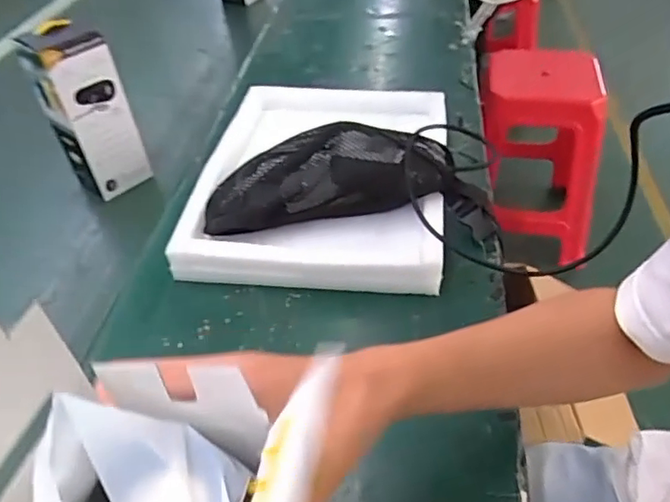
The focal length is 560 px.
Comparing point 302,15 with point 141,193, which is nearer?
point 141,193

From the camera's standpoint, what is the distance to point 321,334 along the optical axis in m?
0.55

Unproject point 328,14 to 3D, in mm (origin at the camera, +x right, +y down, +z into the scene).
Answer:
(-12, -508, 1200)

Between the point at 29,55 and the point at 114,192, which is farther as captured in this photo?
the point at 114,192

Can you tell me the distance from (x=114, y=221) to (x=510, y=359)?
55.7 cm

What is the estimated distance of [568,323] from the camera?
15.50 inches

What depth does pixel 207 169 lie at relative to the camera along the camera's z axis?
0.69 metres

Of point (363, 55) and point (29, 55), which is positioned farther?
point (363, 55)

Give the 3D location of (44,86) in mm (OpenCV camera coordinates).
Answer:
(-342, -193, 672)

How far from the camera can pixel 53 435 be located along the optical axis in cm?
19.6

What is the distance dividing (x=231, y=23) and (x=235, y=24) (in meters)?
0.01

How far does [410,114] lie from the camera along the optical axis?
0.81m

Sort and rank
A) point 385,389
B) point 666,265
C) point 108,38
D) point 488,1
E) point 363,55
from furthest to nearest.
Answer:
point 488,1 → point 108,38 → point 363,55 → point 666,265 → point 385,389

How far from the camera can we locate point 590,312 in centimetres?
40.6

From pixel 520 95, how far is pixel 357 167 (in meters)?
0.96

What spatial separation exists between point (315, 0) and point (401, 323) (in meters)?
0.95

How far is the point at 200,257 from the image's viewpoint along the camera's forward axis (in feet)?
1.92

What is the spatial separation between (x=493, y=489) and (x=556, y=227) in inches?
48.08

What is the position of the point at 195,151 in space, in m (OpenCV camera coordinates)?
(-0.201, -0.144, 0.814)

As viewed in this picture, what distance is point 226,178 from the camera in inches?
26.10

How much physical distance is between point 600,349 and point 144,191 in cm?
60.6

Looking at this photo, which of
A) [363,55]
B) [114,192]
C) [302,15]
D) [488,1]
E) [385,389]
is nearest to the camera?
[385,389]

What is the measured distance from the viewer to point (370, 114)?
31.98 inches
